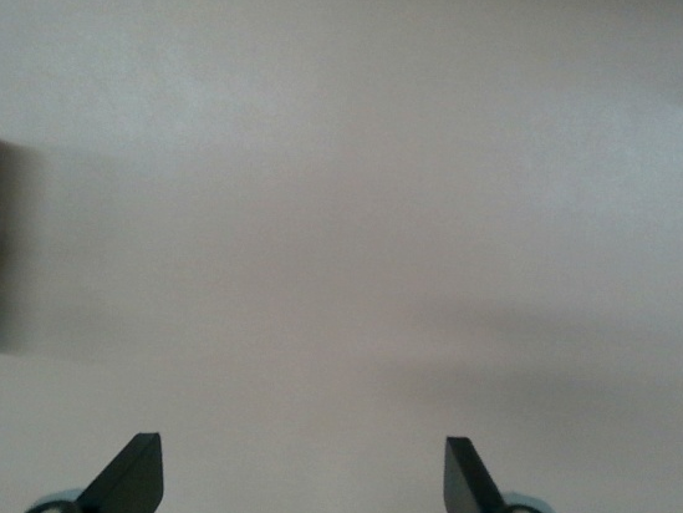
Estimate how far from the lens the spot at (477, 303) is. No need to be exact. Depth: 56 cm.
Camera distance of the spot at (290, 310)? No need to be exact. Approximately 57 cm.
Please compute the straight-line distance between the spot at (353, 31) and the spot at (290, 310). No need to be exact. About 32 cm apart.
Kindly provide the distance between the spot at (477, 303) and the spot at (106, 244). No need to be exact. About 44 cm.
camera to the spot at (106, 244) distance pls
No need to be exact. 56 cm or so.
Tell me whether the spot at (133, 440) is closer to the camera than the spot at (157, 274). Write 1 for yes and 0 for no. 1
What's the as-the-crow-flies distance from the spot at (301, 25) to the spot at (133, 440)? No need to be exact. Estimated: 48 cm.
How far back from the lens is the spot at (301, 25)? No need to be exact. Around 52 cm.
